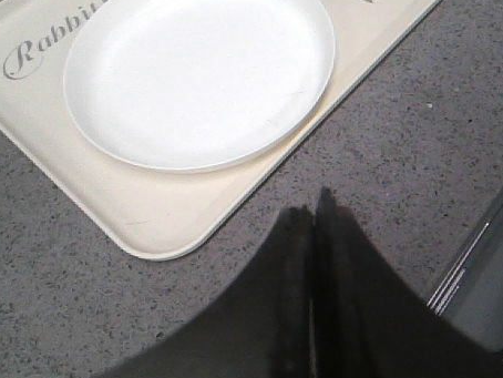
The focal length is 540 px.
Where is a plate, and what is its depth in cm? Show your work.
Position in the image: (203, 63)
Edges: (68, 111), (331, 23)
Size in pixels = √((331 − 68)² + (111 − 23)²) = 277 px
Real size ≈ 18.4 cm
Depth = focal length × real size ÷ size in pixels = 540 × 18.4 ÷ 277 = 35.9 cm
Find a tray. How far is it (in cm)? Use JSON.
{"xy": [158, 215], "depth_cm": 32.5}
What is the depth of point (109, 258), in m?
0.315
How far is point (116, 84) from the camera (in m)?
0.383
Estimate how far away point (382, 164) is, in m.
0.335
